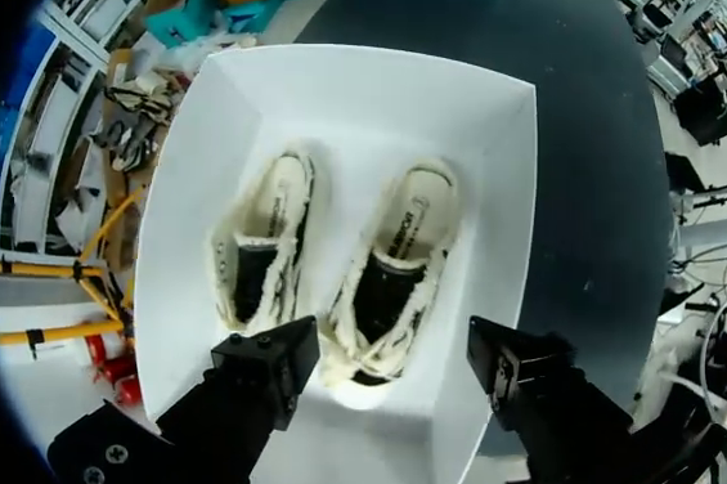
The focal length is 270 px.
Can I get the width of the shoe at column 368, row 330? Tell me briefly.
Probably around 6.6 cm.
Give me the depth of the white shoebox at column 372, row 111. Tell me briefly.
Estimated at 26.5 cm.
Identify the one closer to the camera: the printed insole at column 420, row 216 or the shoe at column 368, row 330. Tell me briefly.
Going with the shoe.
